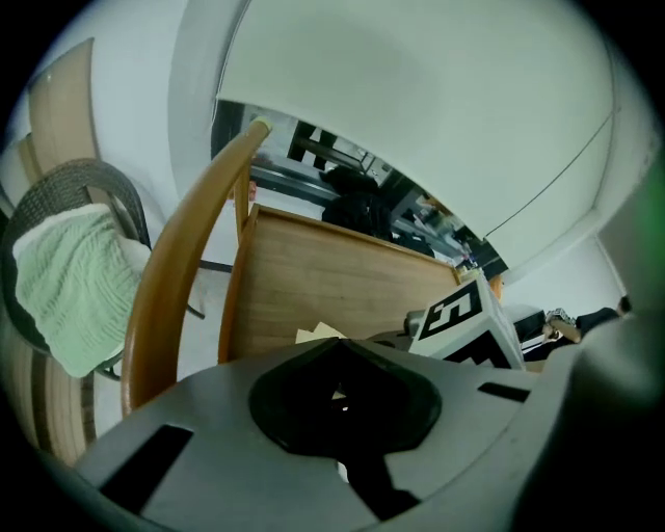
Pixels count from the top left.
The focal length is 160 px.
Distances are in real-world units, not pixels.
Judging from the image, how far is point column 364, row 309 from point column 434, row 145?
roughly 65.8 cm

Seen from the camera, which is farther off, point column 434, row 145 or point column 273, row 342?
point column 434, row 145

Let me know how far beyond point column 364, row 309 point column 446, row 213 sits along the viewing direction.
roughly 119.0 cm

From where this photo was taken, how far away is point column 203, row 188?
roughly 7.8 cm

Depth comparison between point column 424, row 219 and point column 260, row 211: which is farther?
point column 424, row 219

